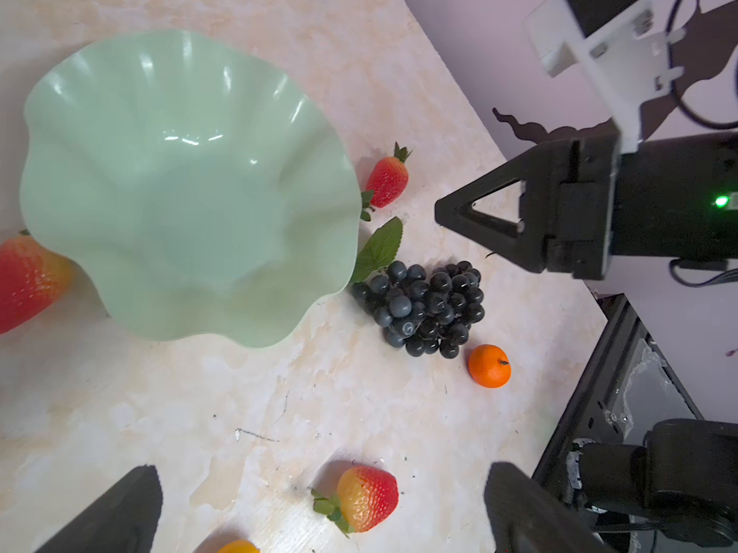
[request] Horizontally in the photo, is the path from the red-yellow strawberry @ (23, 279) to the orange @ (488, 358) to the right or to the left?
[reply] Right
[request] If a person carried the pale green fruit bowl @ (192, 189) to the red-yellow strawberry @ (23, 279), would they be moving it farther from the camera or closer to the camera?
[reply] Closer
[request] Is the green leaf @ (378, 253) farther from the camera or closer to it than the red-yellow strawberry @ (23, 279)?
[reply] Farther
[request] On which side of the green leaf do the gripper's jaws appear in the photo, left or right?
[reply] Left
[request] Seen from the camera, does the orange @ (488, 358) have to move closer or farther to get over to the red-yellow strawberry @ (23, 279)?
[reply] Closer
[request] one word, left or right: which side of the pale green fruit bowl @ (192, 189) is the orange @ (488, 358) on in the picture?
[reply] Right
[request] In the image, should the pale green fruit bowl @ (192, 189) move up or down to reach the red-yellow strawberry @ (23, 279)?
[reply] Down
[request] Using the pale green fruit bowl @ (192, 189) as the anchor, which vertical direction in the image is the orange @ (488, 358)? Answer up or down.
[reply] Down
